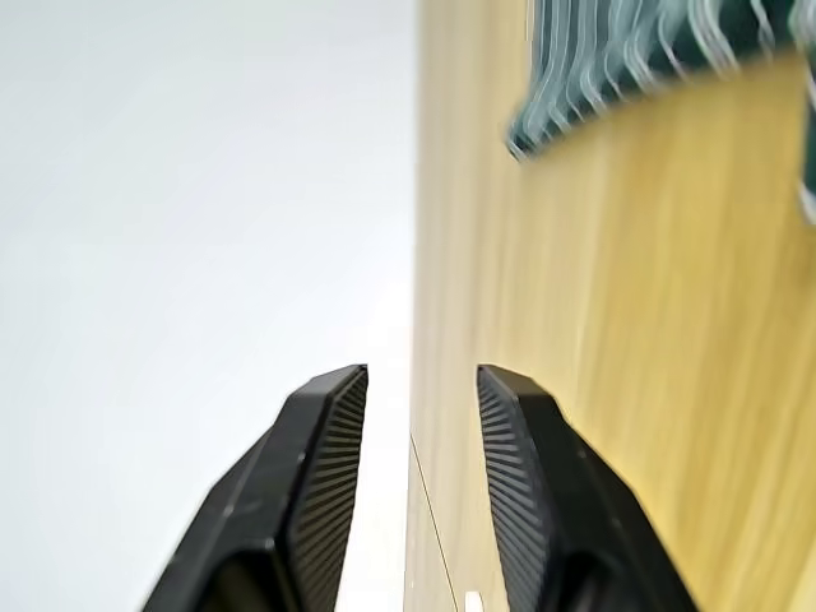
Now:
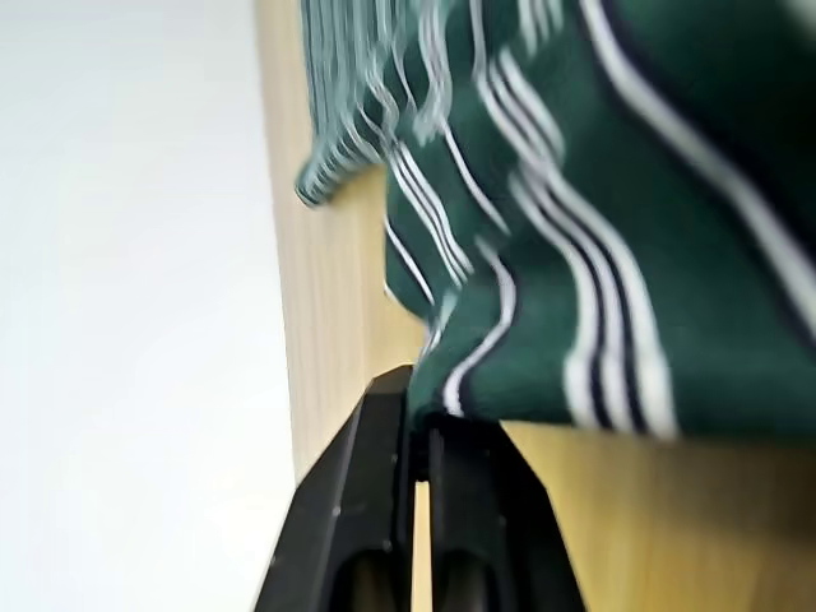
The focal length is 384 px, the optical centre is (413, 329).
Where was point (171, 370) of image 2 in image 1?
[351, 305]
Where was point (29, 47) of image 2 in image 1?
out of view
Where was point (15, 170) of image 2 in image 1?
[246, 112]
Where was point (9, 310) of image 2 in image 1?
[236, 238]
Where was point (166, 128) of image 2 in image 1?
[369, 72]
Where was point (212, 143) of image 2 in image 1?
[407, 87]
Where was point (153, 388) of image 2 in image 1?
[336, 319]
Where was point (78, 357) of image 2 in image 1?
[283, 284]
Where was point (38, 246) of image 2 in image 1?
[260, 184]
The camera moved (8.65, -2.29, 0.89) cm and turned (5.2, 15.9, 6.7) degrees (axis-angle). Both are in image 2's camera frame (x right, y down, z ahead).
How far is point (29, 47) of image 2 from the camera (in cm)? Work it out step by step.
Match in image 1: out of view, so can't triangulate
Depth ≈ 46.9 cm
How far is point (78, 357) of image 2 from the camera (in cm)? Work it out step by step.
Match in image 1: (283, 284)
Lens distortion: small
With the camera's turn undone = (283, 284) rotated by (-5.2, -15.9, -6.7) degrees = (146, 340)
Parallax in x = 146 - 78 = 68 px
Pixels from centre = 146 - 413 = -267 px
Depth = (focal length * move right - pixels from centre * move ahead) / parallax = (384 * 8.65 - (-267) * 0.89) / 68 = (3321.6 - (-237.63)) / 68 = 3559.23 / 68 = 52.3 cm
